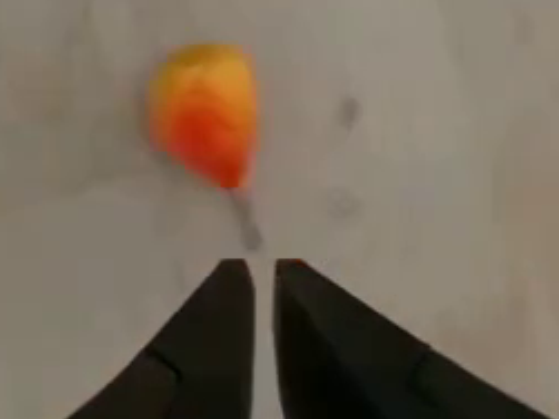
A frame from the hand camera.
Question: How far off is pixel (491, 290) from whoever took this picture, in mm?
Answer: 220

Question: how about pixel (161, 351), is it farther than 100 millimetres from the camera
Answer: nope

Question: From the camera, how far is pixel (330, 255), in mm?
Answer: 202

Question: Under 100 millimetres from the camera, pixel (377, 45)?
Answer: nope

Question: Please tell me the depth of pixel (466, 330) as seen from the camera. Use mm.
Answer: 218

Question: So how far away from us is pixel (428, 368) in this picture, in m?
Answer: 0.072

